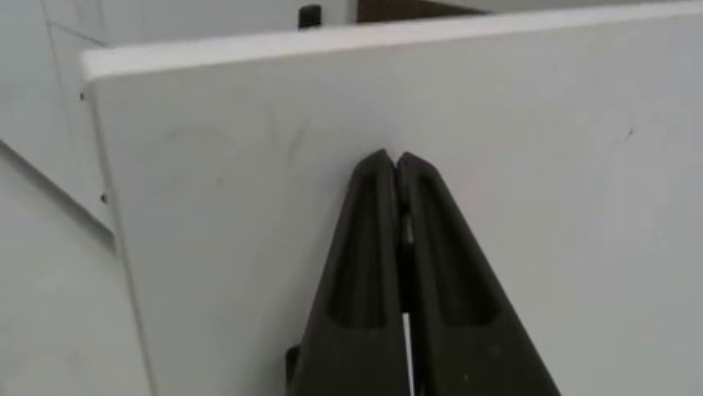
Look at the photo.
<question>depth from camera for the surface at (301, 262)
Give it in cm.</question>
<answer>Depth: 12.7 cm.</answer>
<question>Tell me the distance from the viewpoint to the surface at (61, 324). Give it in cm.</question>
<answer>The surface at (61, 324) sits about 104.6 cm away.</answer>
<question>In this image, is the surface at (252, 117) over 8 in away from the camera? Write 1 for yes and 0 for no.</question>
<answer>0</answer>
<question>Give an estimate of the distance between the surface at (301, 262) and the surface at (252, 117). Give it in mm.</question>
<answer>I'd say 39 mm.</answer>
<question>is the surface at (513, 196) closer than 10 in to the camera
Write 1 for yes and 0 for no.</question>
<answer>1</answer>
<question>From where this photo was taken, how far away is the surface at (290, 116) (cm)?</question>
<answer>Depth: 10.9 cm.</answer>
